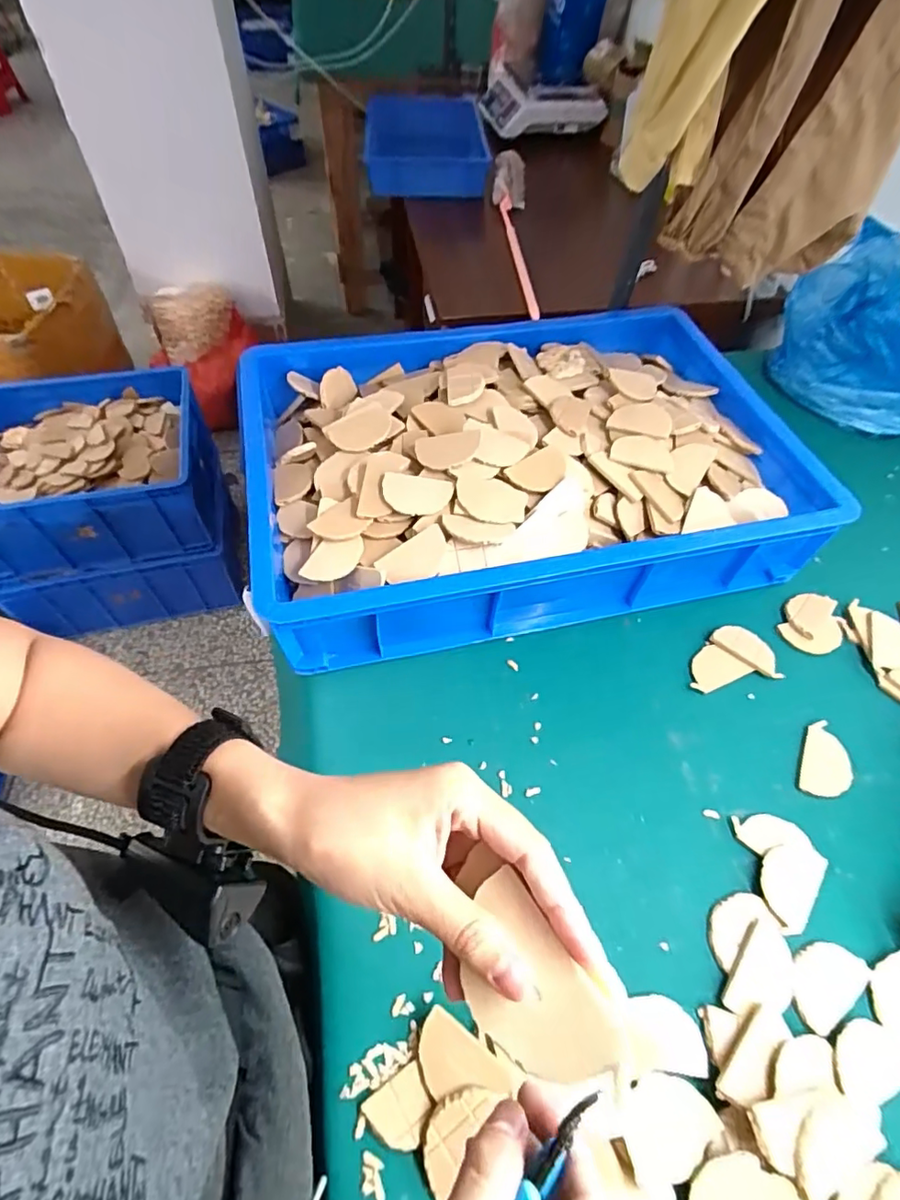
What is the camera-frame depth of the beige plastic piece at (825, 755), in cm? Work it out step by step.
Edges: (824, 720), (824, 799)
True size parallel to the image plane ≈ 7.6 cm
Size in the image = 799 - 720 = 79 px
Focal length ≈ 550 px
Distance = focal length · true size / size in the image = 550 · 7.6 / 79 = 52.9 cm
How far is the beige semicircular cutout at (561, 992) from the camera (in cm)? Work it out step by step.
Edges: (465, 862), (617, 1067)
True size parallel to the image plane ≈ 9.5 cm
Size in the image = √((617 - 465)² + (1067 - 862)²) = 255 px
Distance = focal length · true size / size in the image = 550 · 9.5 / 255 = 20.5 cm
